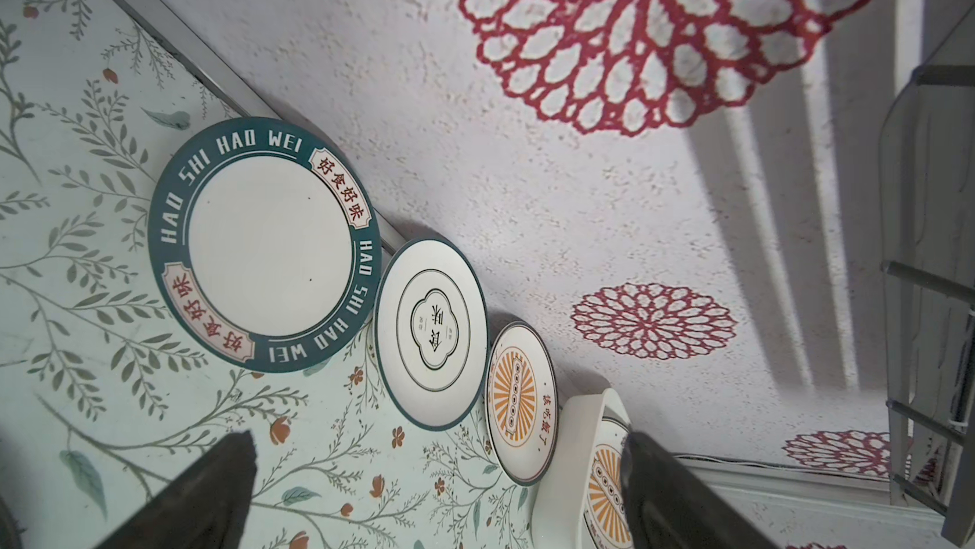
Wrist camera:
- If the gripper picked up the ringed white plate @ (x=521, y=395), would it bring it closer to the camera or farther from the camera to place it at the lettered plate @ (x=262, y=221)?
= closer
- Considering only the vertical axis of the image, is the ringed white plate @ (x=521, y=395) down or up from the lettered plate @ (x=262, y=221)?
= down
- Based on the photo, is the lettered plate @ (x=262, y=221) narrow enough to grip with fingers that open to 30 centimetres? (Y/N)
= Y
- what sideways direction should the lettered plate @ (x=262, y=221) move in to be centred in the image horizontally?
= right
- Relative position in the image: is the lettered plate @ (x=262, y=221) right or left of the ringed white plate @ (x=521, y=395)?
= left
